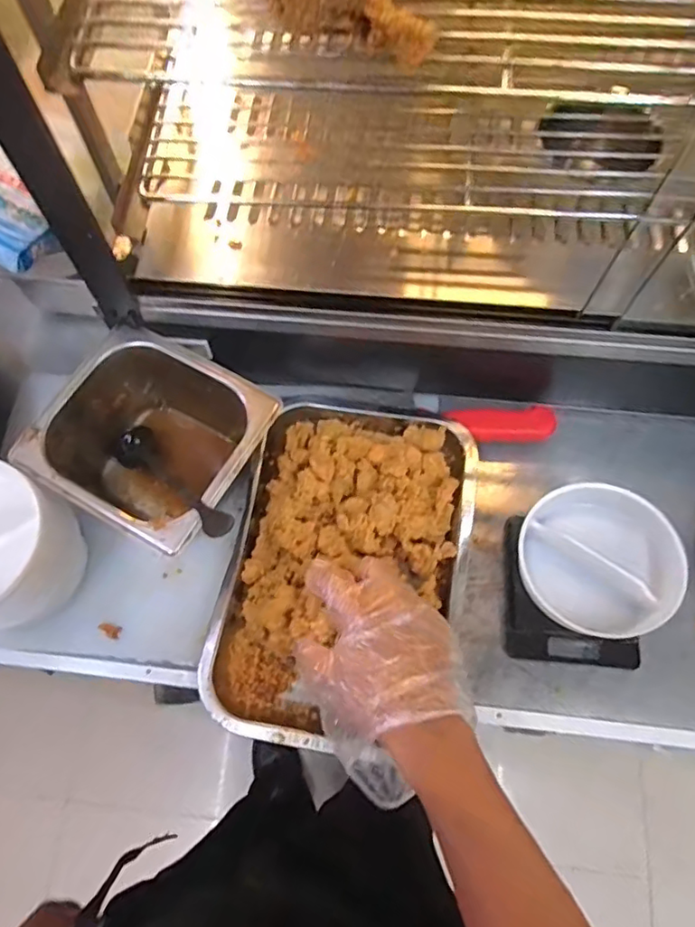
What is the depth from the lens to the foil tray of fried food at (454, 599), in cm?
49.5
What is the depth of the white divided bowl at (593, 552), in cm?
49.0
